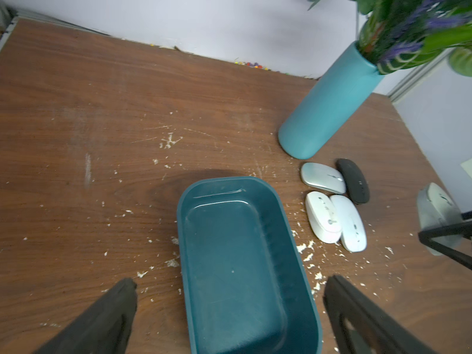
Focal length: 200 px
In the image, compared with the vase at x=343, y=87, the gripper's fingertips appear lower.
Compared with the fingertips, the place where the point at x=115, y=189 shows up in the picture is higher.
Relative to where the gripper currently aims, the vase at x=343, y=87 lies 18.6 centimeters right and 6.1 centimeters up.
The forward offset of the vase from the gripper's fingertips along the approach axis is 27.8 centimeters.
